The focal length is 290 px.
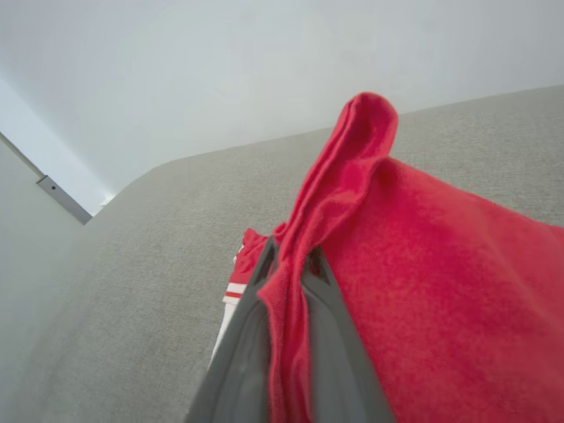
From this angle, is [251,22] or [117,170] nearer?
[251,22]

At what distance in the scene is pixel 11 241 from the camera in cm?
93.3

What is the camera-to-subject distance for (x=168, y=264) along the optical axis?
0.31m

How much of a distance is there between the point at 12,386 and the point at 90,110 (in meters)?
0.82

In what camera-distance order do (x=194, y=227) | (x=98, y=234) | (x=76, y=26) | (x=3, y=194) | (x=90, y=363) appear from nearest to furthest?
1. (x=90, y=363)
2. (x=194, y=227)
3. (x=98, y=234)
4. (x=76, y=26)
5. (x=3, y=194)

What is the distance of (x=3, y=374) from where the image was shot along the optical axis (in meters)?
0.33

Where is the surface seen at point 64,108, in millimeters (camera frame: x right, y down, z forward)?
(-674, -319, 943)

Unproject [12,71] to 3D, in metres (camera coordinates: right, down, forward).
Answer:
(-0.810, -0.421, 0.908)

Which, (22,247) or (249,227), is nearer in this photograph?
(249,227)

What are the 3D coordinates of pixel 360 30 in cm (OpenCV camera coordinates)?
(13.2, -30.4, 49.3)

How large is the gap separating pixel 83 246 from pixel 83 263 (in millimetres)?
65

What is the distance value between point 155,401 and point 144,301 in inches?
4.21

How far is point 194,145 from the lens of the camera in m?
0.82

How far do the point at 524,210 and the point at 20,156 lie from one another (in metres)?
1.35

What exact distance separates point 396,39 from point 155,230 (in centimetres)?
48.0

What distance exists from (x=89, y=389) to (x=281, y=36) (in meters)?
0.59

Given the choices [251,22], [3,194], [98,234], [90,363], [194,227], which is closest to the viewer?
[90,363]

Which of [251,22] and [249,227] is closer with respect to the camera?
[249,227]

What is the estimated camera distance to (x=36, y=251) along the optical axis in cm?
97.0

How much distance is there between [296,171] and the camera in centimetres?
34.5

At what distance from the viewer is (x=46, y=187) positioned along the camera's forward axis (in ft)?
3.49

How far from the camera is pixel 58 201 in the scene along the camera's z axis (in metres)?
1.10

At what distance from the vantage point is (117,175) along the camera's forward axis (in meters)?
1.07
